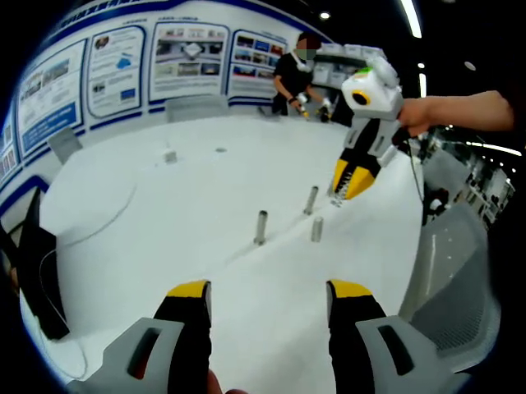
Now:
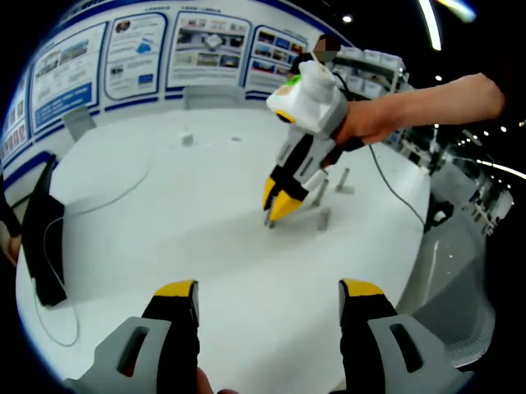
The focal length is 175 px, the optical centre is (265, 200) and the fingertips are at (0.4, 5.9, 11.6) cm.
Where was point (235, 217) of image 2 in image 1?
[227, 234]
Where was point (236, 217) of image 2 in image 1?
[228, 235]
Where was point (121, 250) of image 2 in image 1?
[115, 278]
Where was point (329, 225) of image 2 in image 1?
[323, 234]
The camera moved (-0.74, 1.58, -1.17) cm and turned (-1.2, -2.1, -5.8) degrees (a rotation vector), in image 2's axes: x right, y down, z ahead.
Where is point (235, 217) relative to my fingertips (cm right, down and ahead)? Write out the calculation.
Match in image 1: (227, 234)
Lens distortion: too large to triangulate
Estimated depth ≈ 27.4 cm
Right of the camera = (x − centre x) × depth ÷ focal length = (235 − 265) × 27.4 ÷ 175 = -4.7 cm
Down from the camera = (y − centre y) × depth ÷ focal length = (217 − 200) × 27.4 ÷ 175 = 2.7 cm
From the fingertips = (right, down, depth) − fingertips = (-4.7, 2.7, 27.4) − (0.4, 5.9, 11.6) = (-5.1, -3.2, 15.8) cm
Would the fingertips close on that exact spot? no
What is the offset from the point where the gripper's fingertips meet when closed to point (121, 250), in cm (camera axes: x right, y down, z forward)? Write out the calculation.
Match in image 1: (115, 278)
Lens distortion: too large to triangulate
Estimated depth ≈ 17.4 cm
Right of the camera ≈ -20.2 cm
Down from the camera ≈ 7.0 cm
From the fingertips = (right, down, depth) − fingertips = (-20.2, 7.0, 17.4) − (0.4, 5.9, 11.6) = (-20.6, 1.1, 5.8) cm
Would the fingertips close on that exact spot? no
